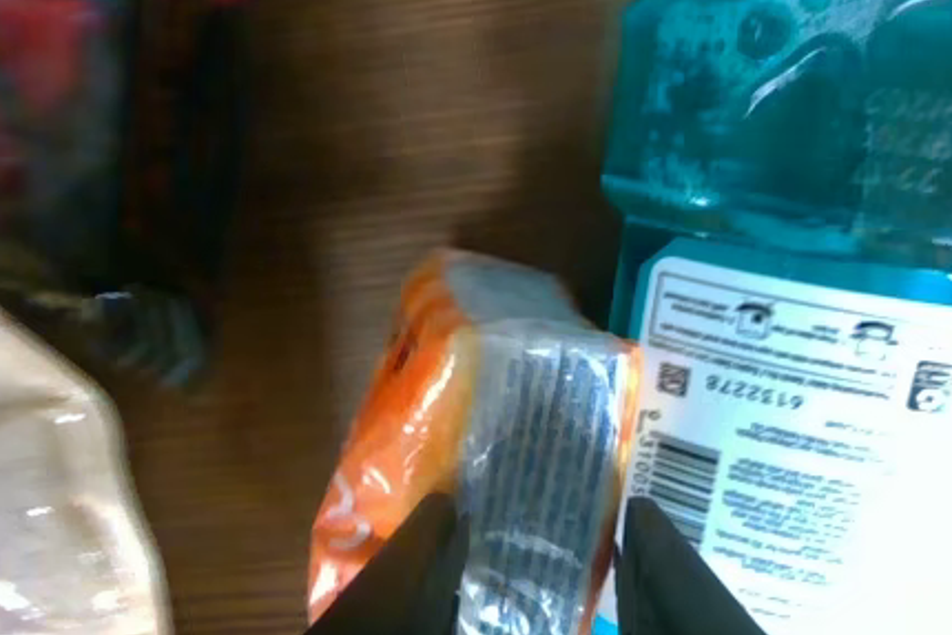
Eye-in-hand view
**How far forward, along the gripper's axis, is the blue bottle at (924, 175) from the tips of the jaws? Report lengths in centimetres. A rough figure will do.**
Approx. 1 cm.

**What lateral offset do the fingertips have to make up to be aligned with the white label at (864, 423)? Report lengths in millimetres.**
My estimate is 43 mm right.

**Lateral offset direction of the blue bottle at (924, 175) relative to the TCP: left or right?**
Looks like right.

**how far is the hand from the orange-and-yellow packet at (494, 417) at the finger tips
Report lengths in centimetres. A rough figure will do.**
Around 2 cm to the orange-and-yellow packet at (494, 417).

